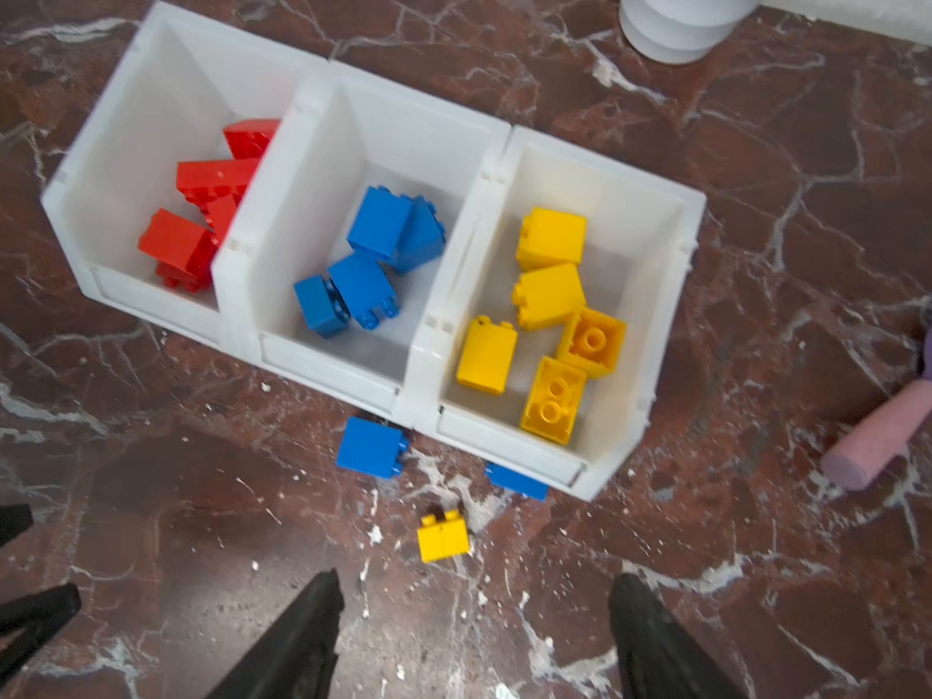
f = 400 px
between the blue brick at (502, 475) and the yellow brick at (546, 291), the one closer to the fingertips is the blue brick.
To line up with the gripper, the blue lego at (371, 448) should be shifted sideways, as seen in the image, to the right.
Sliding the blue lego at (371, 448) over to the yellow brick at (546, 291) would move it in the image in this vertical direction: up.
